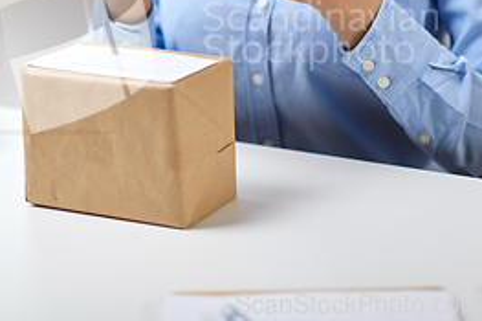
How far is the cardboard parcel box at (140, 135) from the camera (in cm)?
167.6
